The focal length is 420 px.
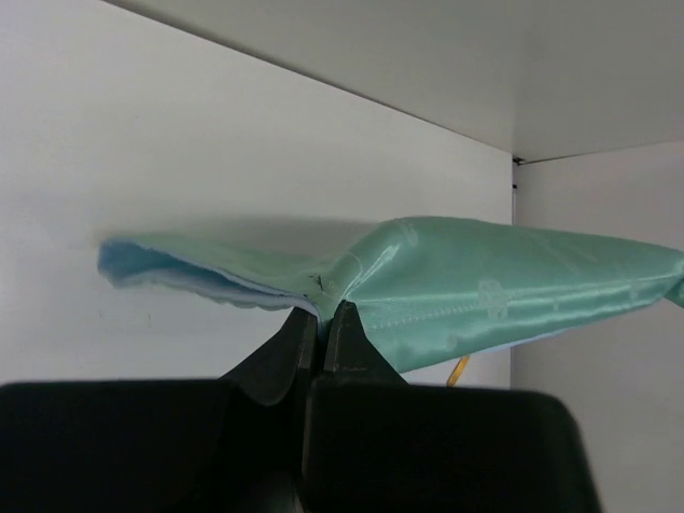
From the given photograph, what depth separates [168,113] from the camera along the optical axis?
0.45 meters

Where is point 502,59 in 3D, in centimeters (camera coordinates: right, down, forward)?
(18.6, -22.8, 48.9)

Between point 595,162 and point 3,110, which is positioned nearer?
point 3,110

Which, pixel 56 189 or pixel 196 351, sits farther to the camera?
pixel 196 351

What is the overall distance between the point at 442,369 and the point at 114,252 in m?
0.56

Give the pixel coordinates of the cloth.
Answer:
(451, 285)

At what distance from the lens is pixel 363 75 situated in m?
0.56

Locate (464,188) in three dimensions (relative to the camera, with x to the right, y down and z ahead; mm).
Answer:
(231, -129, 797)

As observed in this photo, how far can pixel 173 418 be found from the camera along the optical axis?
33mm

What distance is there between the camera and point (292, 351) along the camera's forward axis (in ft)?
0.31

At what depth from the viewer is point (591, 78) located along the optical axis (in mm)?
518

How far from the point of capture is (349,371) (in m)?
0.08

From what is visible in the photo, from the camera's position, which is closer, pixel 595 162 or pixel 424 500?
pixel 424 500

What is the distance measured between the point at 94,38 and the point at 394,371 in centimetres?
46.9

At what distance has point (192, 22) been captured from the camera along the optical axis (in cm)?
44.6

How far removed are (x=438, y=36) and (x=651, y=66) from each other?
0.830 ft

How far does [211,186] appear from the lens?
478 millimetres

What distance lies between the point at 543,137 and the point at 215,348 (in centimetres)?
67.3
